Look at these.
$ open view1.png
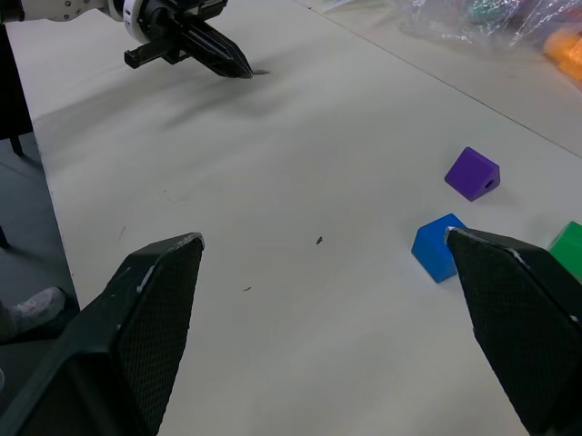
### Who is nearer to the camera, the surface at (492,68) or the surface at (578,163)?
The surface at (578,163).

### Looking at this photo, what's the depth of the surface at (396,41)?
45 centimetres.

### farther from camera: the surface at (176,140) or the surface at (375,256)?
The surface at (176,140).

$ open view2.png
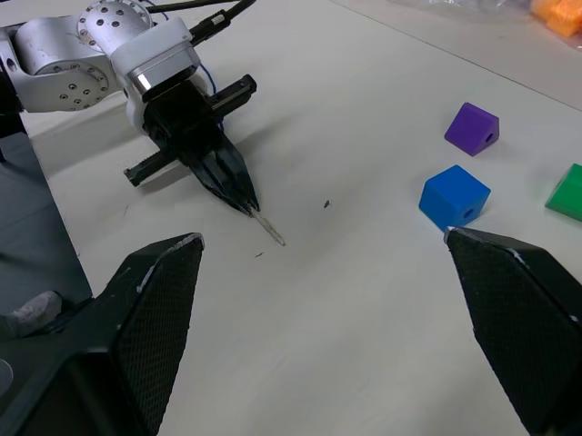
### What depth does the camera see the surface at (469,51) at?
38 centimetres.

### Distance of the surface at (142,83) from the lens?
20 centimetres.

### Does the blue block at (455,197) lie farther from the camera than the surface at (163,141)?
No.

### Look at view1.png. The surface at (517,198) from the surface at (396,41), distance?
28 centimetres.

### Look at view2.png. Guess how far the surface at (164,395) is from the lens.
7 centimetres.

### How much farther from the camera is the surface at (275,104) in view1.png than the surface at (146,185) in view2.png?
9 centimetres.

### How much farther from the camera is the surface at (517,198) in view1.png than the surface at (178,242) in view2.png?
19 centimetres.

